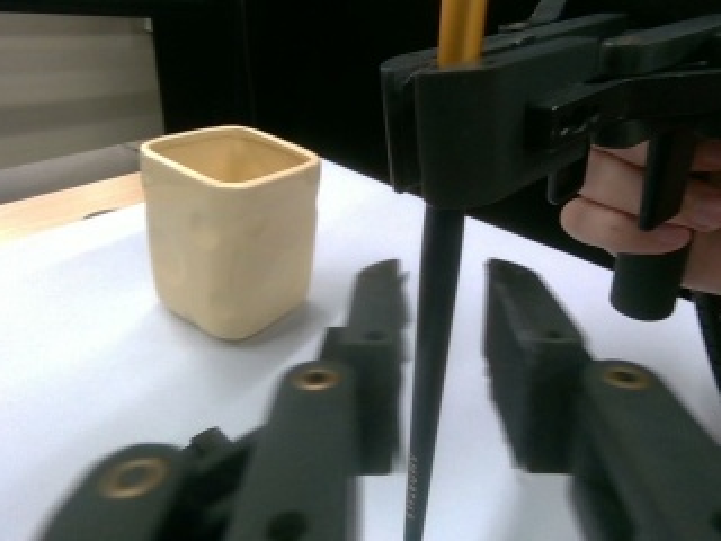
Out of the black handle seen at 426,373 and pixel 120,57, which is closer in?
The black handle seen at 426,373
Out of pixel 485,469 and pixel 604,429, which is closer in?
Pixel 604,429
Out of pixel 503,64 and pixel 476,235, which is closer in?
Pixel 503,64
